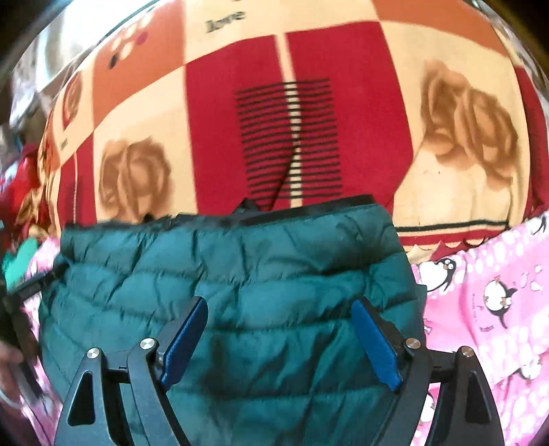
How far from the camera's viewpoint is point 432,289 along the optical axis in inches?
7.13

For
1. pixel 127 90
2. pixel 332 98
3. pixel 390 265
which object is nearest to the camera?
pixel 390 265

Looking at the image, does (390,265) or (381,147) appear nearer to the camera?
(390,265)

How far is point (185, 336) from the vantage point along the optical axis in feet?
0.272

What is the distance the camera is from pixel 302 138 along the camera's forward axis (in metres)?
0.208

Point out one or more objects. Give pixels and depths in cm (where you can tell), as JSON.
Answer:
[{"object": "bed blanket", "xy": [309, 69], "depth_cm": 17.5}, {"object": "pink penguin quilt", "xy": [491, 302]}]

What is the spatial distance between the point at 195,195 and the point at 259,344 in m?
0.200

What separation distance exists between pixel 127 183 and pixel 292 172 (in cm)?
26.2

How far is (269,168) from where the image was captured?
0.730ft

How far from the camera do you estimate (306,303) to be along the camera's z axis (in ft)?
0.437

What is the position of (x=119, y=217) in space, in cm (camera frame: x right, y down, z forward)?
(-27.2, -4.5, 29.0)

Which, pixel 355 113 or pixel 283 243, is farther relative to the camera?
pixel 355 113

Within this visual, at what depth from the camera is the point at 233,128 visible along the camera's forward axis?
21.5 centimetres

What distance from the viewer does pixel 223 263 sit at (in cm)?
16.2

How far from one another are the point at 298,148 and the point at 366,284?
0.509ft

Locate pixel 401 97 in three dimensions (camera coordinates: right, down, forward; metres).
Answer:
(0.141, -0.164, 0.165)

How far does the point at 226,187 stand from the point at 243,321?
161 mm

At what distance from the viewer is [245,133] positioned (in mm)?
215
